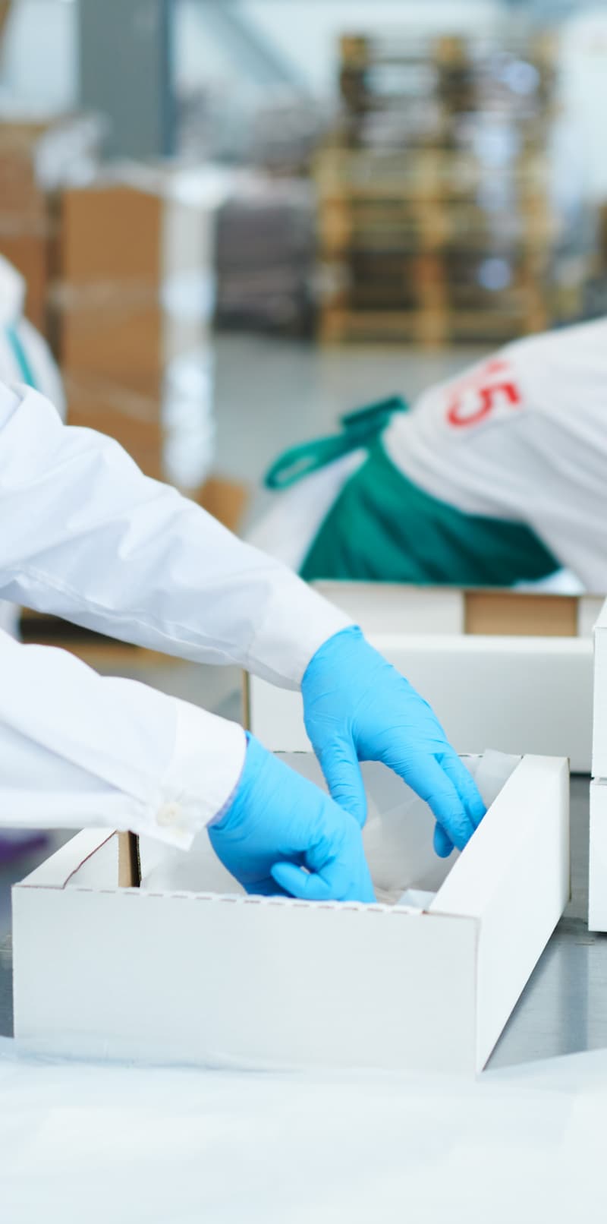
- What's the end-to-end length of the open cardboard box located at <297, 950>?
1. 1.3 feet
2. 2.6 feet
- 1
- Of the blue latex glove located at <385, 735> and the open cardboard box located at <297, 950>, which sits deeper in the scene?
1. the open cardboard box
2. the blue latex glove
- 2
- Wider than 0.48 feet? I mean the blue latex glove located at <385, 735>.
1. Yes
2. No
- 2
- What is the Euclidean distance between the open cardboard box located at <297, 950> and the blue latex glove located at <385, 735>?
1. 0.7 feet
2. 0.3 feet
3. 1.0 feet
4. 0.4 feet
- 3
